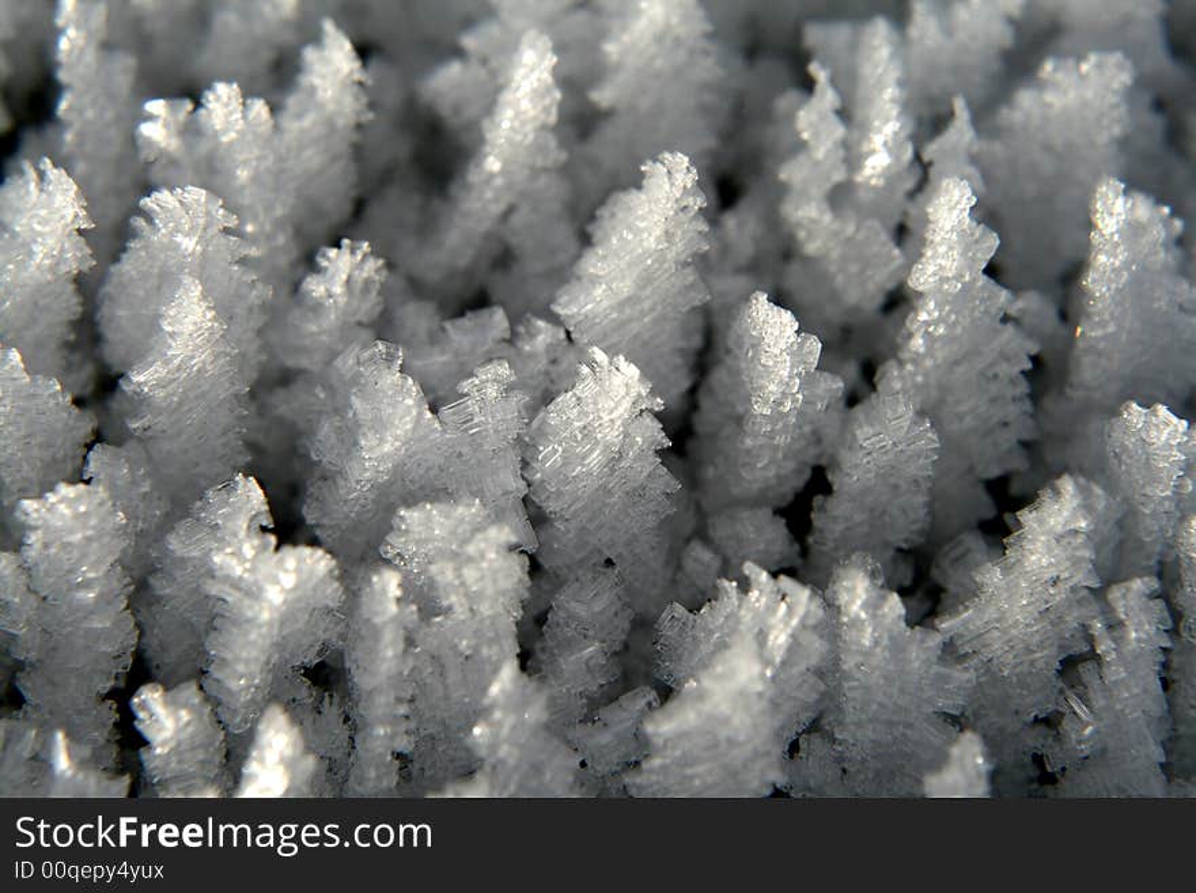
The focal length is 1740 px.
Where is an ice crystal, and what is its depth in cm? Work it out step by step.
Position in the image: (962, 362)
Opposite edges: (949, 180), (973, 522)
Size in pixels = √((973 - 949)² + (522 - 180)²) = 343 px
Real size ≈ 2.0 cm
Distance from the camera = focal length × real size / size in pixels = 1740 × 2.0 / 343 = 10.1 cm
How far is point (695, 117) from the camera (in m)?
0.113
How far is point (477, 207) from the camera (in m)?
0.109
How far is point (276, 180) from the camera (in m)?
0.105
